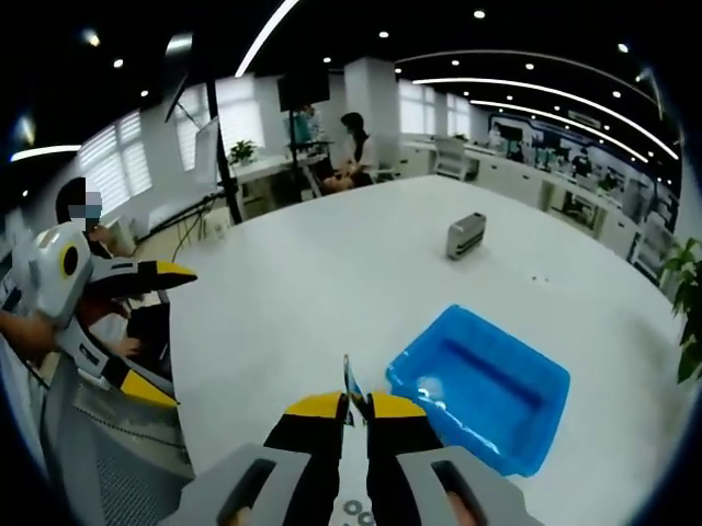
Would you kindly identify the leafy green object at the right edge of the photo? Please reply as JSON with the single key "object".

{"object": "plant"}

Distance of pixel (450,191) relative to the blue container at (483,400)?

approximately 79cm

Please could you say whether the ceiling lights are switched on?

Yes, the ceiling lights are switched on.

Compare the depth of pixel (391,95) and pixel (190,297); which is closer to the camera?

pixel (190,297)

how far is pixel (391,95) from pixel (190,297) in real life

approximately 460cm

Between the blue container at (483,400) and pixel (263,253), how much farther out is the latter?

approximately 27cm

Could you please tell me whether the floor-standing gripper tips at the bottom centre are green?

No, they aren't green.

